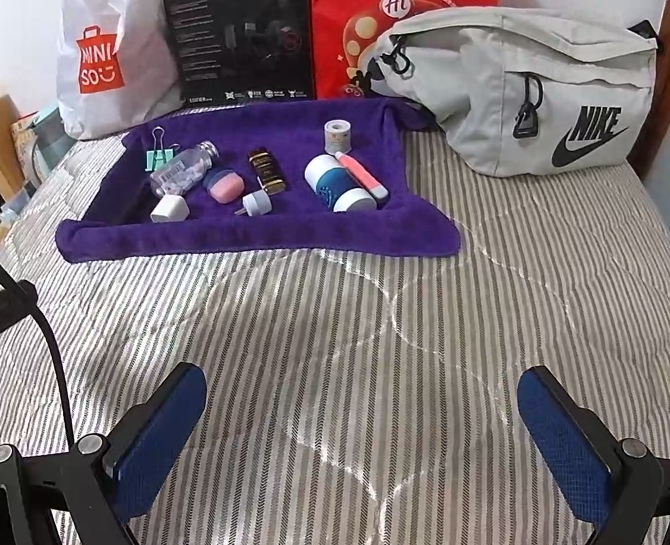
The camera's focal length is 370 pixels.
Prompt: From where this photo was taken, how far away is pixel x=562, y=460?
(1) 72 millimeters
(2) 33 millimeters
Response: 1

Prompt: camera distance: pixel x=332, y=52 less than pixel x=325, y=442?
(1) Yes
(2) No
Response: 2

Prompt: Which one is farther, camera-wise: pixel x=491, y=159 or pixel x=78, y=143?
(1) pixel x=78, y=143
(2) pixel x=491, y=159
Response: 1

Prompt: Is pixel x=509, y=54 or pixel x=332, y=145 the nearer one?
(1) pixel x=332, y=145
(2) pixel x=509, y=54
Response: 2

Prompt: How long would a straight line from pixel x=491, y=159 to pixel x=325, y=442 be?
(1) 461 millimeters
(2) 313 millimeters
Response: 2

